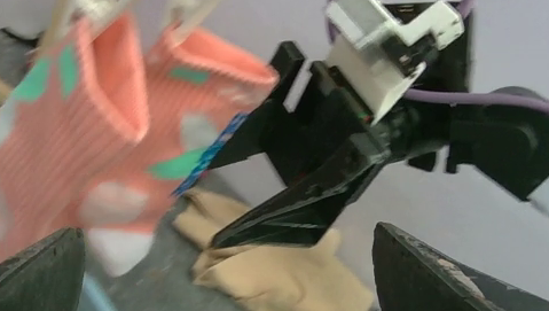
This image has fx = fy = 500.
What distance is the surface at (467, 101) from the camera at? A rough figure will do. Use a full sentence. The estimated depth of the surface at (467, 101) from the camera is 35cm.
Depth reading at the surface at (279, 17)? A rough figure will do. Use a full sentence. Seen from the camera, the surface at (279, 17) lies at a depth of 77cm.
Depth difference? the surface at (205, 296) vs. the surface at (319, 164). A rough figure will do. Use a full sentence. Depth-wise, the surface at (205, 296) exceeds the surface at (319, 164) by 28cm.
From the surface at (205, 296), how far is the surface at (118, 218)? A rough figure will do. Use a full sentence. The Euclidean distance from the surface at (205, 296) to the surface at (118, 218) measures 30cm.
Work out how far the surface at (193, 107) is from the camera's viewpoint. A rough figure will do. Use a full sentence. Along the camera's viewing axis, the surface at (193, 107) is 31cm out.
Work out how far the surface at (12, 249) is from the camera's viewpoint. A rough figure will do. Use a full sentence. Seen from the camera, the surface at (12, 249) lies at a depth of 28cm.
